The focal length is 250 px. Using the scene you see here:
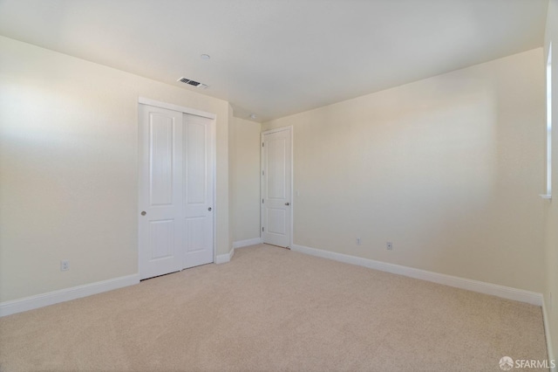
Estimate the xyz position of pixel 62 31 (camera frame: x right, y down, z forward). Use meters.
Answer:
(-2.14, -1.52, 2.42)

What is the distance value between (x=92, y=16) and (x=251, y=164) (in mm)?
3766

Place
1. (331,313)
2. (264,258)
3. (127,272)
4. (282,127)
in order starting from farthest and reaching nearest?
(282,127), (264,258), (127,272), (331,313)

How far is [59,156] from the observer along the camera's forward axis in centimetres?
282

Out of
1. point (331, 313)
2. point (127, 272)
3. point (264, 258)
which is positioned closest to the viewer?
point (331, 313)

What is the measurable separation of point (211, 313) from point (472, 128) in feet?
12.4

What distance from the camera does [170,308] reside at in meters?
2.64

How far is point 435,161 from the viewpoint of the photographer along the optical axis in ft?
11.1

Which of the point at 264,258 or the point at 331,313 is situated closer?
the point at 331,313

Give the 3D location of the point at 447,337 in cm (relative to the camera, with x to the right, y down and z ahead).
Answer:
(146, 131, 212)

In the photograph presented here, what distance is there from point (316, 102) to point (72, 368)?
4464 mm

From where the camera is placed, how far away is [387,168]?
3.88 meters

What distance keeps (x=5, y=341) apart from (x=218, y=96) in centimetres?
373

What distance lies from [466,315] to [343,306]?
3.95ft

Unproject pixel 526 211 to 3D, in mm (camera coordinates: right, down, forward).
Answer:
(2774, 289, 2758)

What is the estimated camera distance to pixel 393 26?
2.32 meters

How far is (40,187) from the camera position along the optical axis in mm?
2709

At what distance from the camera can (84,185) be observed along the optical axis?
9.77 ft

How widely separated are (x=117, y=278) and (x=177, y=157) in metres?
1.83

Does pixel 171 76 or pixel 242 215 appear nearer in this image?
pixel 171 76

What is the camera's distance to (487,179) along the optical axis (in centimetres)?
298

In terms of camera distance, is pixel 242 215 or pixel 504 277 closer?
pixel 504 277

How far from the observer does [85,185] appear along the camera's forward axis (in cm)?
298
